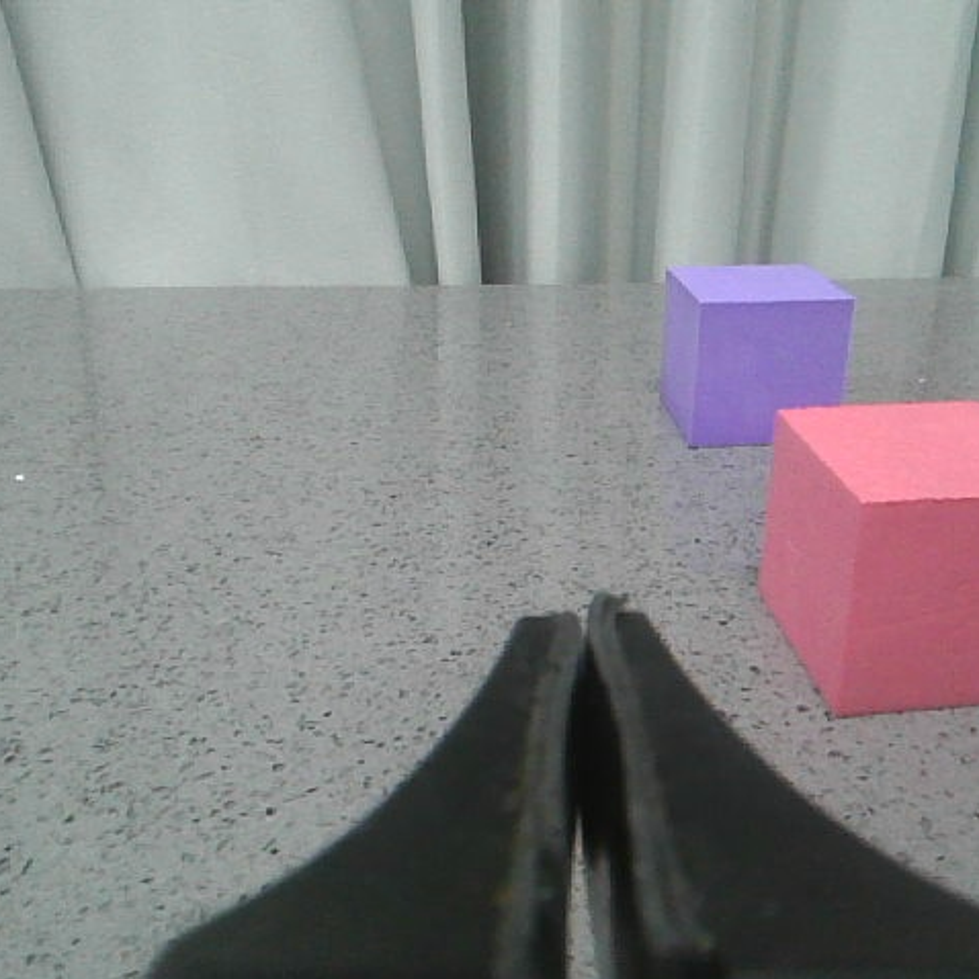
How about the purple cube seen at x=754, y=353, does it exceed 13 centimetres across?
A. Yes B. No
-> B.
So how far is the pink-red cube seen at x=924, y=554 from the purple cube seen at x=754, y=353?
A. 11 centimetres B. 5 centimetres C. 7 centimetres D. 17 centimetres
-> D.
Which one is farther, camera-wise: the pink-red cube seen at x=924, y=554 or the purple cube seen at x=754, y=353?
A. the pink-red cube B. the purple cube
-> B.
